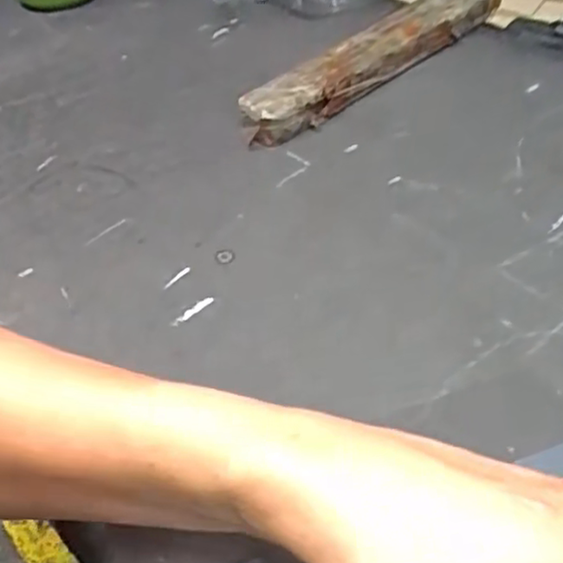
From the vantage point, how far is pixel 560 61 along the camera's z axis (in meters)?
0.569

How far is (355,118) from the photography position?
1.735 ft

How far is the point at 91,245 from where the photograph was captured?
0.446 m

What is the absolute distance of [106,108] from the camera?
0.568 metres

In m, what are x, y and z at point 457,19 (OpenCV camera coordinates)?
(0.151, -0.224, 0.583)

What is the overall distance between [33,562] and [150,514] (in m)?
1.101

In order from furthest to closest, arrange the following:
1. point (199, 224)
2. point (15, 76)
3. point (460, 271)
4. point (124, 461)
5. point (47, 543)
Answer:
point (47, 543) > point (15, 76) > point (199, 224) > point (460, 271) > point (124, 461)

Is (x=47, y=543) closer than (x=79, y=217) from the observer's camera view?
No

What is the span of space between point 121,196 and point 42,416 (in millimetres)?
285

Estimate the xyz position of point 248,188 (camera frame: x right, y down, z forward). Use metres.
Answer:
(-0.024, -0.066, 0.475)

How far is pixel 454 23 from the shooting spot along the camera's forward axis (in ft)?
1.910

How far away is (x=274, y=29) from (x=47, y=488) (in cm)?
52.7

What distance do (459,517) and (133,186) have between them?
36.9cm

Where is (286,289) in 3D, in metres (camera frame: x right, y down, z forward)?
(0.003, 0.005, 0.391)

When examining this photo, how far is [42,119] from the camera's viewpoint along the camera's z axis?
0.565 metres

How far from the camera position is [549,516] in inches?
6.83

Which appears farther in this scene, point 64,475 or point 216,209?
point 216,209

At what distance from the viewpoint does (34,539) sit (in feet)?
3.892

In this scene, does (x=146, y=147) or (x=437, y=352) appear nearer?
(x=437, y=352)

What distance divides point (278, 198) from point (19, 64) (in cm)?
34.3

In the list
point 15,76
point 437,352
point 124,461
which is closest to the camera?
point 124,461

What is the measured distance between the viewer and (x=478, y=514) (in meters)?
0.174

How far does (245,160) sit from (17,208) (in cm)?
16.8
